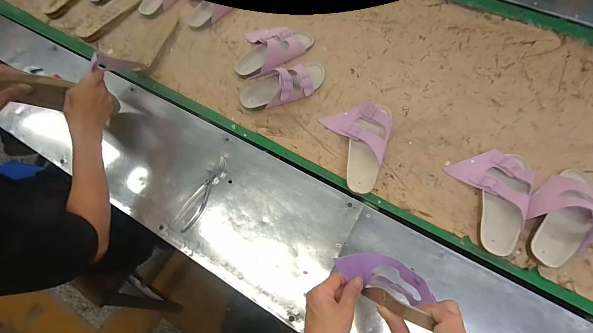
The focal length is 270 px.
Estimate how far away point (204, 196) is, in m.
0.652
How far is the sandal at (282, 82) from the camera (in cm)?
73.8
